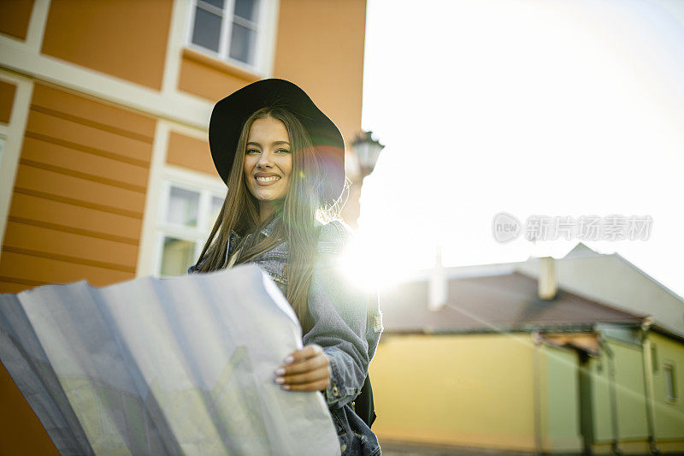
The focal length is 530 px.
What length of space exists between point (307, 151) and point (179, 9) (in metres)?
5.21

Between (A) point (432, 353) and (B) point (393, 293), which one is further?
(B) point (393, 293)

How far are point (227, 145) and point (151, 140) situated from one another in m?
4.25

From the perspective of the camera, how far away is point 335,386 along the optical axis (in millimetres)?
1014

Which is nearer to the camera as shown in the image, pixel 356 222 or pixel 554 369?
pixel 356 222

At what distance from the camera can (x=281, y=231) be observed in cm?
147

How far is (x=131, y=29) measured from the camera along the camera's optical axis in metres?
5.64

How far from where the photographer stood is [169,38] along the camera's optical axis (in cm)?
592

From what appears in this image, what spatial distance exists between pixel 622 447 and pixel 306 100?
18.7 metres

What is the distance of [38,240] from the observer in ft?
15.9

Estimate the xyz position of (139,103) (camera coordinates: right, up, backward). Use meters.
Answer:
(-2.15, 1.33, -5.63)

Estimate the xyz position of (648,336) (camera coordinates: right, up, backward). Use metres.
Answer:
(9.66, -3.42, -16.67)

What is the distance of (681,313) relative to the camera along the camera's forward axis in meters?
17.3

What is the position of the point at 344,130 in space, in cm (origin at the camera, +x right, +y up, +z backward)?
(3, 130, -707)

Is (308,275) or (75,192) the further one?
(75,192)

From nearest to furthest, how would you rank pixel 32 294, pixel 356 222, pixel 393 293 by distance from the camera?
pixel 32 294 → pixel 356 222 → pixel 393 293

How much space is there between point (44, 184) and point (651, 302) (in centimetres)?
2019

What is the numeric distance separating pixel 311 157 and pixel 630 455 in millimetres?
18699

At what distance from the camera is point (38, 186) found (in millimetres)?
4945

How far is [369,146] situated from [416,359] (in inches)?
565

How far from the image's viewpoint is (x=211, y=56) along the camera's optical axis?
614 cm

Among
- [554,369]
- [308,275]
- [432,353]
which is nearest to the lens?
[308,275]

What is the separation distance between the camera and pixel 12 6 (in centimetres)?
499
